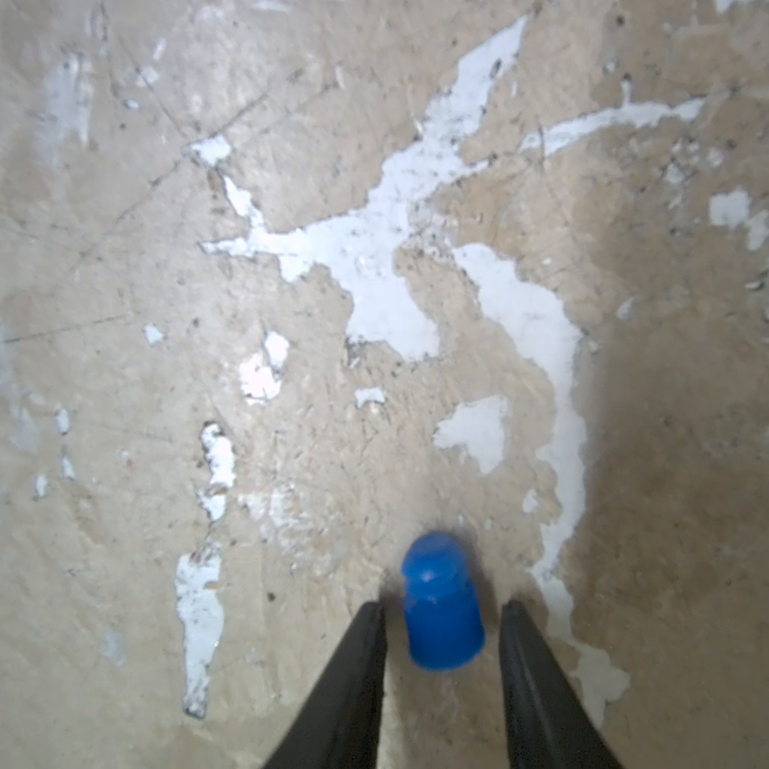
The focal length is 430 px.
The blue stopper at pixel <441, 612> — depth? approximately 0.086 meters
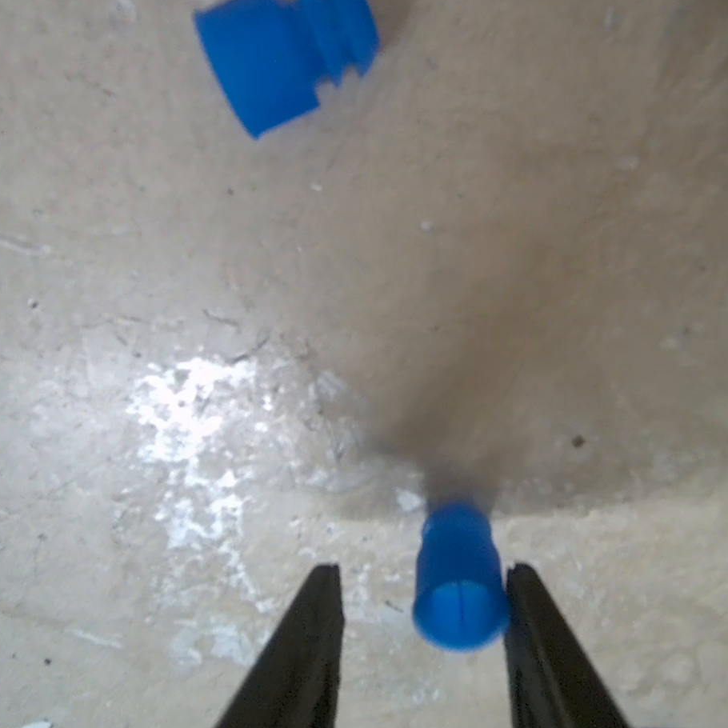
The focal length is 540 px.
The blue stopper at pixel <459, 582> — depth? approximately 0.089 meters
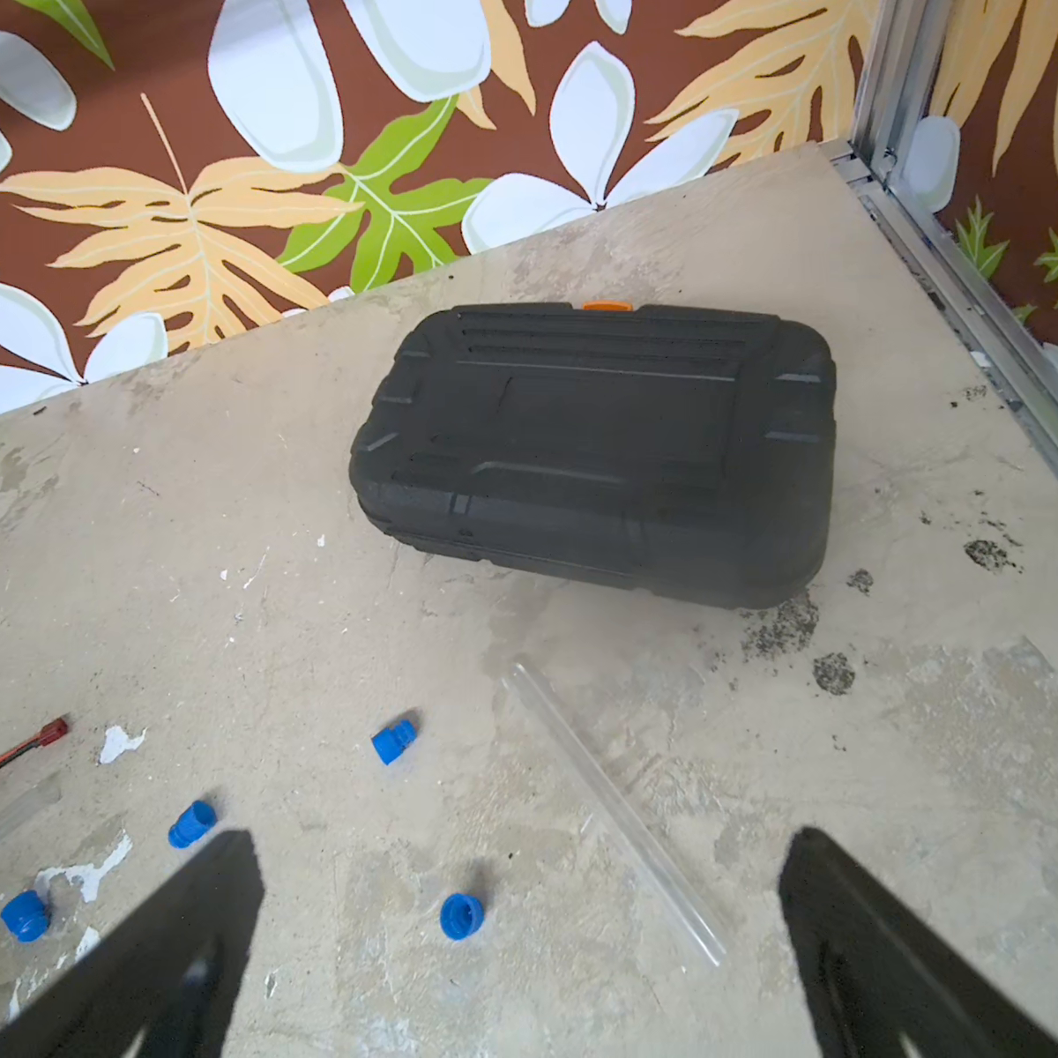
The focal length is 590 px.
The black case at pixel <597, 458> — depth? approximately 0.288 meters
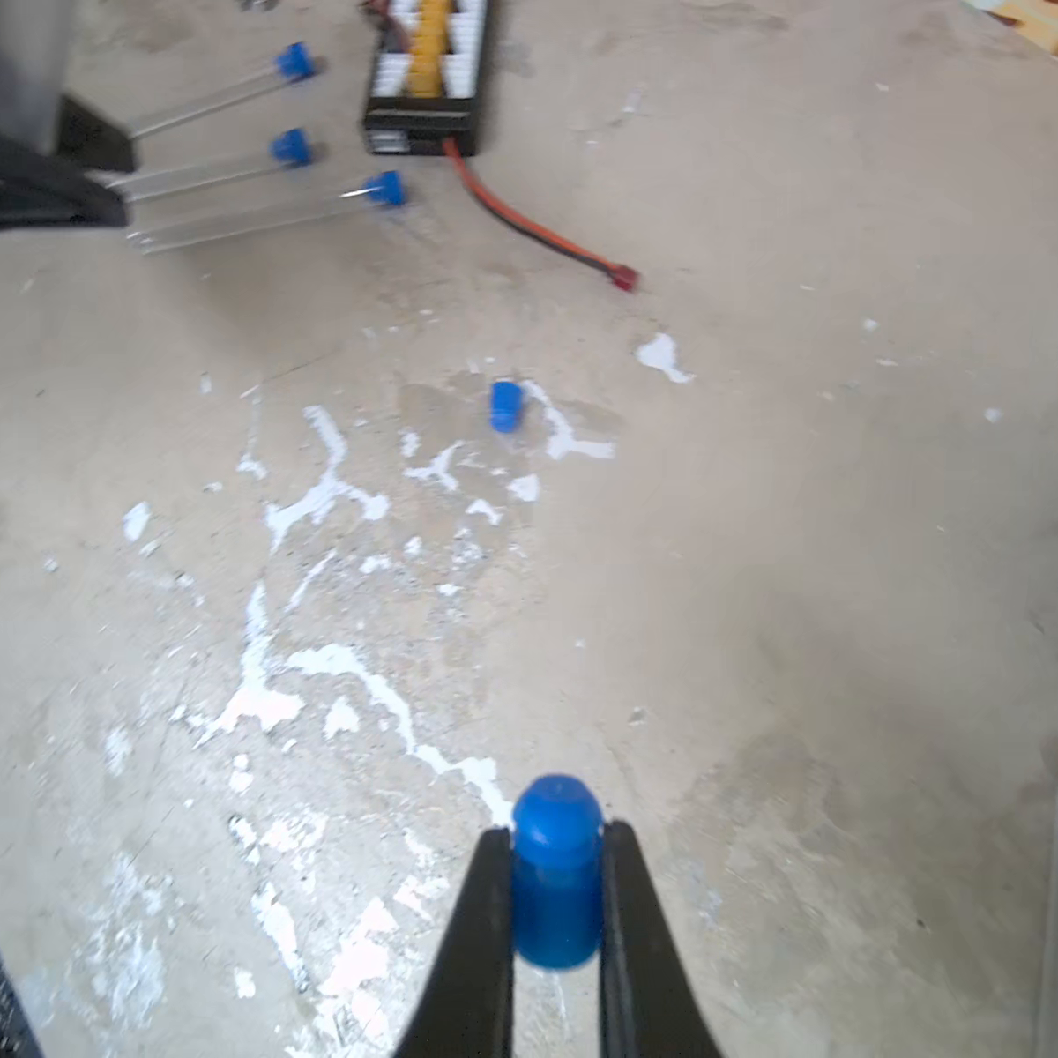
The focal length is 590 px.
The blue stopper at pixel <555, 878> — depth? approximately 0.084 meters
